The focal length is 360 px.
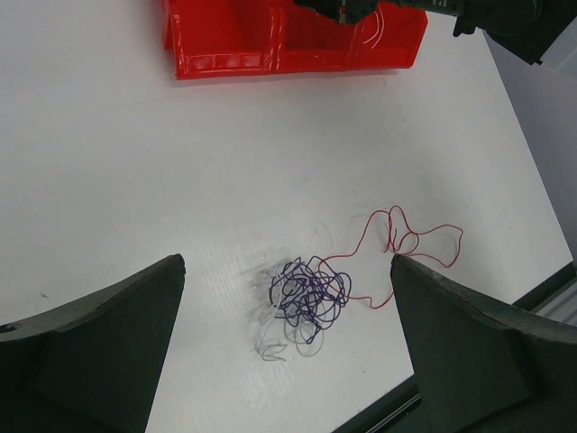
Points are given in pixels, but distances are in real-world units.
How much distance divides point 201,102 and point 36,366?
1.350 feet

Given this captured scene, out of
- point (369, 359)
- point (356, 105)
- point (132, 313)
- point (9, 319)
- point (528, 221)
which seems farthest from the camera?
point (528, 221)

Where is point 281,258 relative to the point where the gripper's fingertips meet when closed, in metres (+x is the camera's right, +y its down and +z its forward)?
(-0.009, 0.028, 0.289)

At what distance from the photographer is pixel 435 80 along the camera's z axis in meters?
0.604

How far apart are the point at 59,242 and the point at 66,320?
0.323 metres

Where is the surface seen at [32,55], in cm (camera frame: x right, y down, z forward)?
(-27.0, -17.4, 36.7)

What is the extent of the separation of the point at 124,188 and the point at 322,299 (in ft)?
0.862

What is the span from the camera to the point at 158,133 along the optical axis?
1.329 feet

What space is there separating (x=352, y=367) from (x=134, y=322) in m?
0.401

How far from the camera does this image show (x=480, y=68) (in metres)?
0.659

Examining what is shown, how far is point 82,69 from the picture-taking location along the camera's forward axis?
384mm

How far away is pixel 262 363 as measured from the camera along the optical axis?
1.333ft

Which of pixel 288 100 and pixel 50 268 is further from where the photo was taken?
pixel 288 100

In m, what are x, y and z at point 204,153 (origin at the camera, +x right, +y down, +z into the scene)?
(-0.103, -0.082, 0.422)

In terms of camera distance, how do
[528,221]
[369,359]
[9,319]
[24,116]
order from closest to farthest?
1. [9,319]
2. [24,116]
3. [369,359]
4. [528,221]

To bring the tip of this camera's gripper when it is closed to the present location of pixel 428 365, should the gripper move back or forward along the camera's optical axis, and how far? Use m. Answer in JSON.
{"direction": "back", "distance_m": 0.039}

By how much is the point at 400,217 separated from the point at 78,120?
1.405 feet

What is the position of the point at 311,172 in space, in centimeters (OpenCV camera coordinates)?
(2.8, -6.6, 47.6)

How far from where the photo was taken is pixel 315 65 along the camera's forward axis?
470 mm

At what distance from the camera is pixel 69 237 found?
0.353m

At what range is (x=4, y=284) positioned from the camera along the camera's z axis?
0.325 meters

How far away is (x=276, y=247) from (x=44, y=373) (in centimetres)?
37.3

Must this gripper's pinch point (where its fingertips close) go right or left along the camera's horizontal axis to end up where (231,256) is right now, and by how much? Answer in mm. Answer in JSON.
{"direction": "left", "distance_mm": 68}

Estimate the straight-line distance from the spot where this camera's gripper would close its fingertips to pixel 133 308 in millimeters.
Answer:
65

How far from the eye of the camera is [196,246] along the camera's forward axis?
0.400m

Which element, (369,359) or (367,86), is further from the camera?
(367,86)
